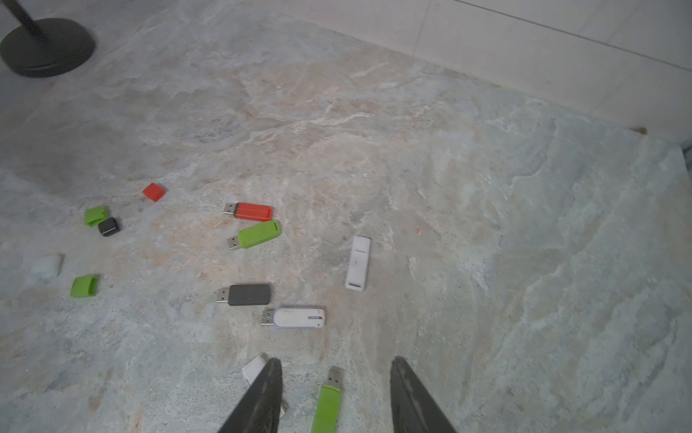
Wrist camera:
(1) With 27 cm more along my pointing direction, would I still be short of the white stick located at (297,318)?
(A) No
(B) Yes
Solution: (A)
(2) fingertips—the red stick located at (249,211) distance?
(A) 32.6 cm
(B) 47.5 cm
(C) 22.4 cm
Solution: (C)
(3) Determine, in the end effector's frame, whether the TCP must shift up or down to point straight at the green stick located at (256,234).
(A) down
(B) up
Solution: (A)
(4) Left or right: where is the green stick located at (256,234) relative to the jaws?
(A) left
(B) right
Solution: (A)
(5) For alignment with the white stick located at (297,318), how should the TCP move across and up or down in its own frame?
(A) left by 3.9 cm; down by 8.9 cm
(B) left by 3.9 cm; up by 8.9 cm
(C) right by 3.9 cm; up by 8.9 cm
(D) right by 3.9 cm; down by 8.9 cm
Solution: (A)
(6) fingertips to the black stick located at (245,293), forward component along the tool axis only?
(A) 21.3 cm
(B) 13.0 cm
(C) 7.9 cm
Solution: (B)
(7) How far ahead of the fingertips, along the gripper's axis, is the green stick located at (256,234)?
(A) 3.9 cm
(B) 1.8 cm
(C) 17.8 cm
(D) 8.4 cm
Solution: (C)
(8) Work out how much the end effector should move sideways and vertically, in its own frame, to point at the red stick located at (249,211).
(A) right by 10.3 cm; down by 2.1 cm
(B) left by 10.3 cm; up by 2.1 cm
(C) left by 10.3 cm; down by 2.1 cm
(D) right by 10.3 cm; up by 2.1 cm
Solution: (C)
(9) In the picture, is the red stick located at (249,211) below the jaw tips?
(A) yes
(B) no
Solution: (B)
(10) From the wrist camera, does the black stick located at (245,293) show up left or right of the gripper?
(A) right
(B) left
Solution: (B)
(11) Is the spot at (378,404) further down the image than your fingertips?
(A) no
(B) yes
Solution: (B)
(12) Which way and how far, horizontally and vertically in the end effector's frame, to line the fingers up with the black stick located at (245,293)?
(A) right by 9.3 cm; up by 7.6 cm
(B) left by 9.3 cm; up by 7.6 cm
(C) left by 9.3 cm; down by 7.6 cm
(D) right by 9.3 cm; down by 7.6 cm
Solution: (C)
